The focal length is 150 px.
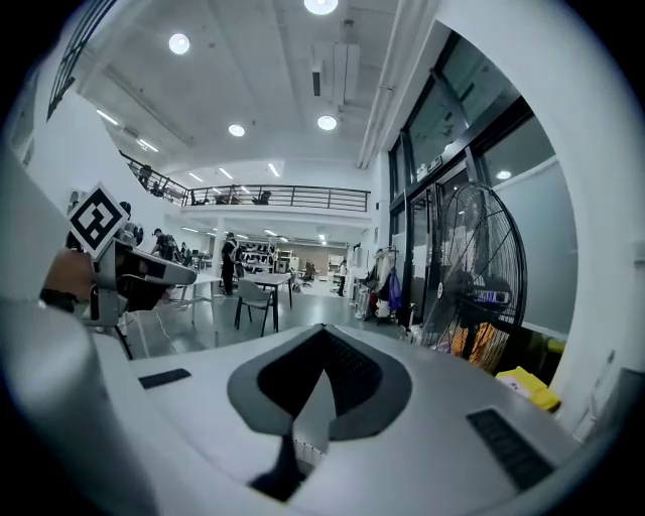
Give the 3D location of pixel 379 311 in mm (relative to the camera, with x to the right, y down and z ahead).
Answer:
(977, 1105, 2599)

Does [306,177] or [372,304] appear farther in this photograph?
[306,177]

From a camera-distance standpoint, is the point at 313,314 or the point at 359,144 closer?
the point at 313,314

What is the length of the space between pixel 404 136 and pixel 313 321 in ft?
14.548

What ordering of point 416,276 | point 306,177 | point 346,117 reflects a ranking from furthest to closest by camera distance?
point 306,177
point 346,117
point 416,276

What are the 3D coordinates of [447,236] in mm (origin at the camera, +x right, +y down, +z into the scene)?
(1592, -200, 1674)

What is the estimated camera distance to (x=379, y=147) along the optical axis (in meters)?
3.696

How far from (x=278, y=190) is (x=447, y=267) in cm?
518.2

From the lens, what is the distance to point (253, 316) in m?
2.419

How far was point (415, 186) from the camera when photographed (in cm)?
236.1

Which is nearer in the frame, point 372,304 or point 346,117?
point 372,304

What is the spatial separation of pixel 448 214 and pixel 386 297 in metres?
1.744

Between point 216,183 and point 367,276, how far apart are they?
22.793 feet

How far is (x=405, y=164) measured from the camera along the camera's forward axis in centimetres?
278.9

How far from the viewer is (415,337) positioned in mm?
1152

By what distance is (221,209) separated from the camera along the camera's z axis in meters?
4.722

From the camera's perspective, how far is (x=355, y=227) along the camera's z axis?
15.838ft

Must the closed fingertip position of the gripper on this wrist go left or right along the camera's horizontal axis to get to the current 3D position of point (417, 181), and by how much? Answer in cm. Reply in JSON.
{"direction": "right", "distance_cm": 156.9}

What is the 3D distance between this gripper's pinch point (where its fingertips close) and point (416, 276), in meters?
2.768

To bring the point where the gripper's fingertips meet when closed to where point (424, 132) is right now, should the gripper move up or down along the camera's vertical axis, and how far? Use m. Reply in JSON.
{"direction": "up", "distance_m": 2.304}

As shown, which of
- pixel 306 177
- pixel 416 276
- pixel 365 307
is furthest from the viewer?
pixel 306 177

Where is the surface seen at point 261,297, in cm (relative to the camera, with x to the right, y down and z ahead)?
(-82.4, 59.0, 181.5)

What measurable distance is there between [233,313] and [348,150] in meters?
5.623

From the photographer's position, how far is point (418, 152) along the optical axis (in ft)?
8.052

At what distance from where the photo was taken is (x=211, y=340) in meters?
1.450

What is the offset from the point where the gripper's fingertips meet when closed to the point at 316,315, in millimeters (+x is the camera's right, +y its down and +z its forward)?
(-176, 1237, 2805)

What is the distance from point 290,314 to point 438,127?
167.65 inches
